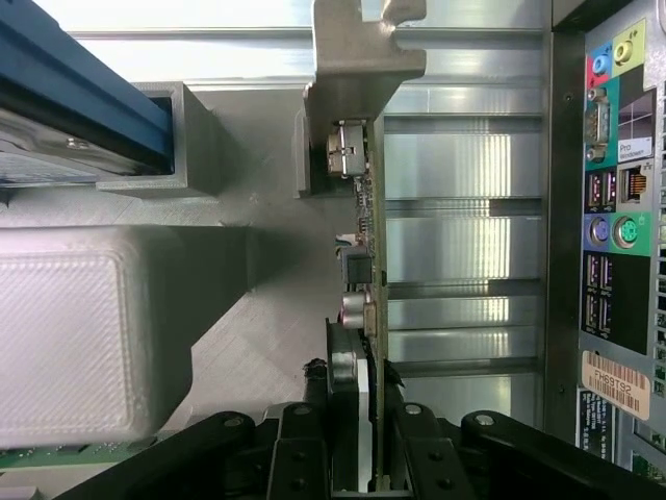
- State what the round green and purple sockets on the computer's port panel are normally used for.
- They are normally used to plug in a mouse and a keyboard.
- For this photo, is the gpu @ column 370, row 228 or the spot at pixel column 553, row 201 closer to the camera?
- the gpu @ column 370, row 228
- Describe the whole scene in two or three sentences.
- A black gripper holds a circuit board with a metal bracket above a grey surface. On the left are a blue object standing in a grey holder and a pale, translucent box-like object. On the right are ridged metal panels and a computer's port panel with colourful sockets.
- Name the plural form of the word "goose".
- Geese
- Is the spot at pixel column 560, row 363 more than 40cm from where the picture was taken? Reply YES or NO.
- NO
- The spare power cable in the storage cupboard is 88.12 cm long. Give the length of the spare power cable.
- 88.12 cm
